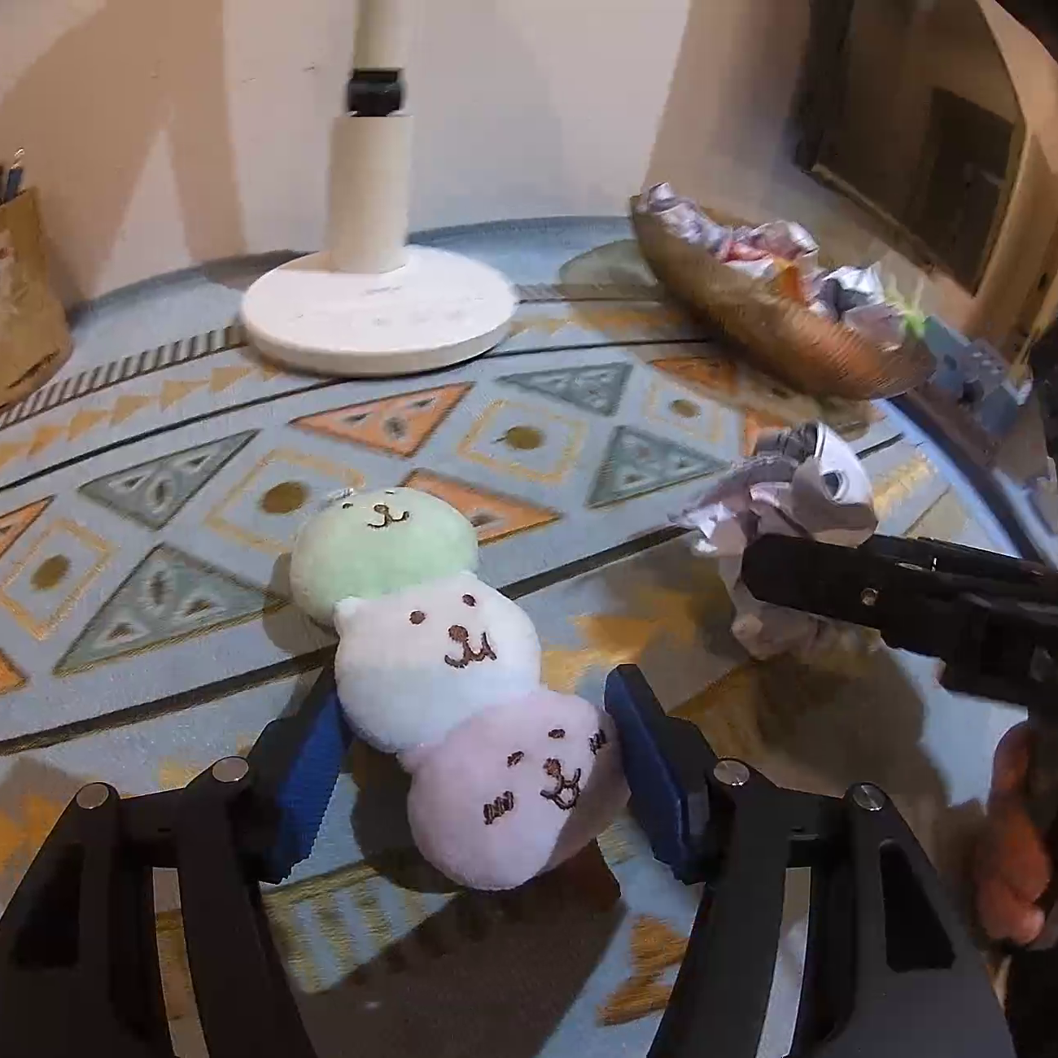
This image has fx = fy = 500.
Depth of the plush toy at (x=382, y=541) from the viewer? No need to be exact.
12 cm
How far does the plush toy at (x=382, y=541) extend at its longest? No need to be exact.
5 cm
